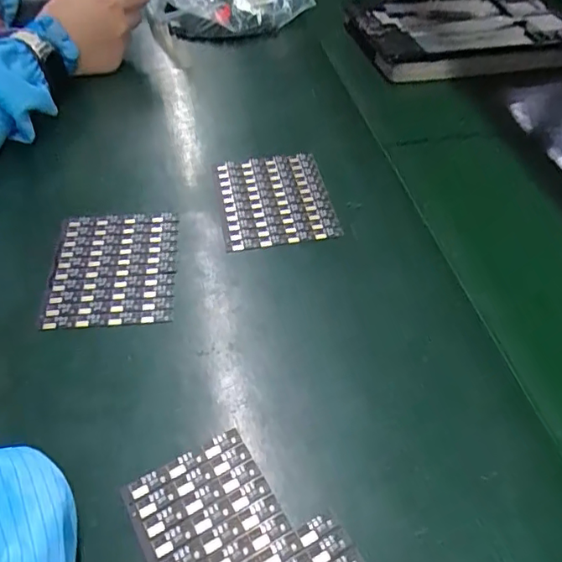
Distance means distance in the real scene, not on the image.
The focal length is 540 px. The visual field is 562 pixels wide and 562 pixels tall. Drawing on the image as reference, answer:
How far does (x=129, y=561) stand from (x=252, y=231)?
22.3 cm

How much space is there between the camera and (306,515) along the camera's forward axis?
0.257 metres

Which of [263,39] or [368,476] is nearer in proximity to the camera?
[368,476]

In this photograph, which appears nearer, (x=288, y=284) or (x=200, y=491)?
(x=200, y=491)

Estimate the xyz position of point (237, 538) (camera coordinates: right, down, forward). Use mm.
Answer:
(-20, 121, 251)

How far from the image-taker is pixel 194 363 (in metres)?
0.309

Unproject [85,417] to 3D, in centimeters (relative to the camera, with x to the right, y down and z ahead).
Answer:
(-10.6, 7.4, 29.1)

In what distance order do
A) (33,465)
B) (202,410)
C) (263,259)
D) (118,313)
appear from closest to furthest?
(33,465) → (202,410) → (118,313) → (263,259)

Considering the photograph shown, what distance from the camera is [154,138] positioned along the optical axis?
0.454 m

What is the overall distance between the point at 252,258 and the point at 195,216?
0.059 m

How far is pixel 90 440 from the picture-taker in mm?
283

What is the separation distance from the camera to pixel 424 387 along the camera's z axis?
31.0 centimetres

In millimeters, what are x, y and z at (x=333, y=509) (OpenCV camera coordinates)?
(25, 110, 259)

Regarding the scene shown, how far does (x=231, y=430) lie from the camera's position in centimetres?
28.5

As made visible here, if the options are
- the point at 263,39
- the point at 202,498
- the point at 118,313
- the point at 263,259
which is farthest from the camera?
the point at 263,39

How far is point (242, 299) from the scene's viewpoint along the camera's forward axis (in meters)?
0.347

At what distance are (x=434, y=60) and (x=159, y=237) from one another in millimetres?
348

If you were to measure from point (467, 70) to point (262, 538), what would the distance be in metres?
0.516

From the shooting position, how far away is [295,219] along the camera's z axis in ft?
1.304

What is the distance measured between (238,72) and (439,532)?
1.721ft

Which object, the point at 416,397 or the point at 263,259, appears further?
the point at 263,259

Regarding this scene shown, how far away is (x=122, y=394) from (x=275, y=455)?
9.1cm

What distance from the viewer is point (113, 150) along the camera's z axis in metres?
0.464
